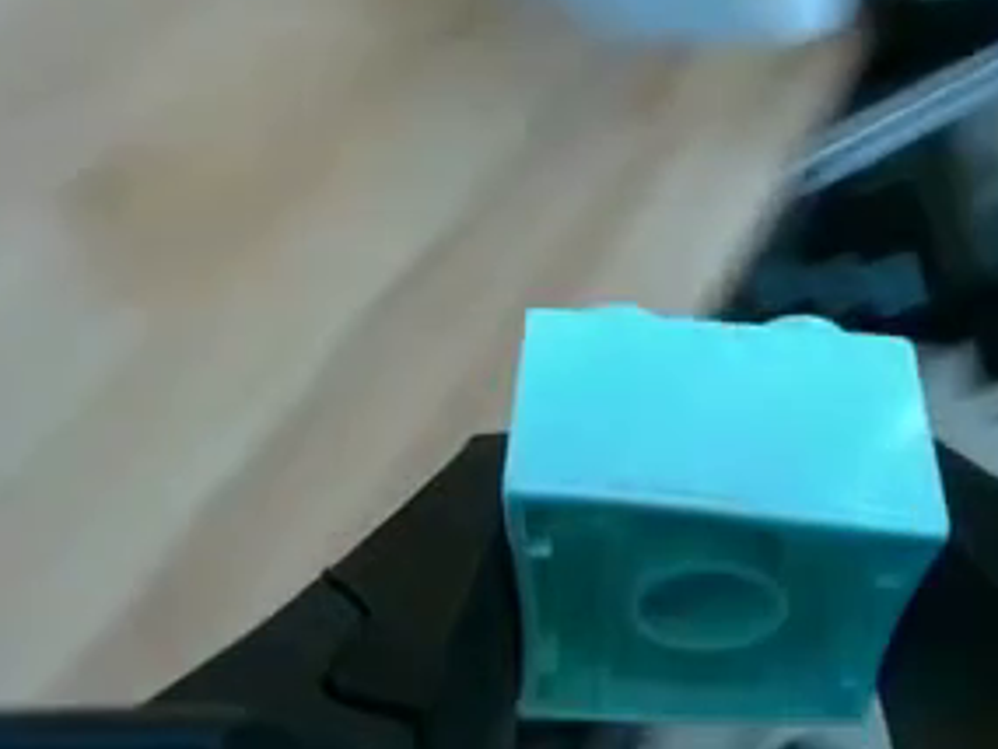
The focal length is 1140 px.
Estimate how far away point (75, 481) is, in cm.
27.7
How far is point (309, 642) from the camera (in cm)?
6.5
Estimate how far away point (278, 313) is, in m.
0.325
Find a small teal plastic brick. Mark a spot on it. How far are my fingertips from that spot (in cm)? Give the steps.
Where the fingertips would meet: pixel (696, 474), depth ≈ 11.0 cm
Small teal plastic brick: pixel (726, 505), depth ≈ 7.9 cm
Forward = object depth − fingertip depth = 7.9 − 11.0 = -3.1 cm
Right of the fingertips ≈ -0.1 cm
Down from the fingertips ≈ -0.3 cm
Straight-line distance = √(forward² + right² + down²) = √((-3.1)² + (-0.1)² + (-0.3)²) = 3.1 cm
